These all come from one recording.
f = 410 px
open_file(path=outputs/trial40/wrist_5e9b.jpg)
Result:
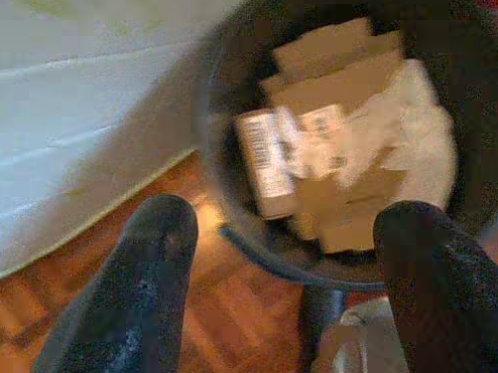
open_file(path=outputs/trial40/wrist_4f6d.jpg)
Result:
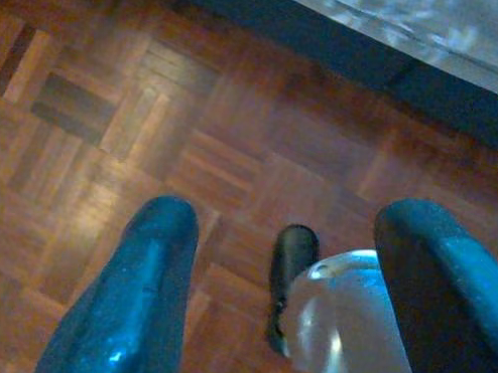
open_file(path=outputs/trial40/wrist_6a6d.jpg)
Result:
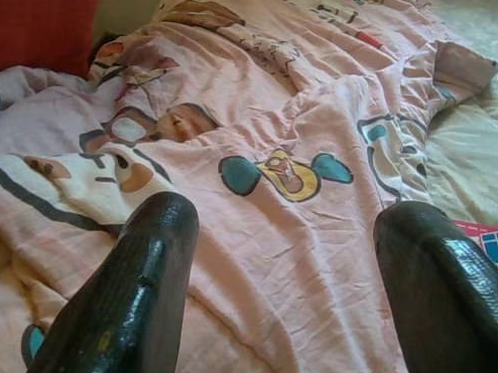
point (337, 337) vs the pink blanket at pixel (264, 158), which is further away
The pink blanket at pixel (264, 158)

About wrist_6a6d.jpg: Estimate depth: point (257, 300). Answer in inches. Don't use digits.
Eleven inches

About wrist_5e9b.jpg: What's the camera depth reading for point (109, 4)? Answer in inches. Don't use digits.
Ten inches

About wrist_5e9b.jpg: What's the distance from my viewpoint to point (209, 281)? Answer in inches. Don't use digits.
Twenty-five inches

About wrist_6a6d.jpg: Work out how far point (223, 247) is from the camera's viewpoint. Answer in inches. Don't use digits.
Twelve inches

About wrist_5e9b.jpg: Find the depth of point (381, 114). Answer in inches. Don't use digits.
Eighteen inches

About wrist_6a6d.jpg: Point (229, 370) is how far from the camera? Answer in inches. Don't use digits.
Ten inches

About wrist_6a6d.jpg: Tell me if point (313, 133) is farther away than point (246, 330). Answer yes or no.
Yes

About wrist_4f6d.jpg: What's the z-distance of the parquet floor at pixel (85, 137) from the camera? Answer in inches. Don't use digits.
Twenty-six inches

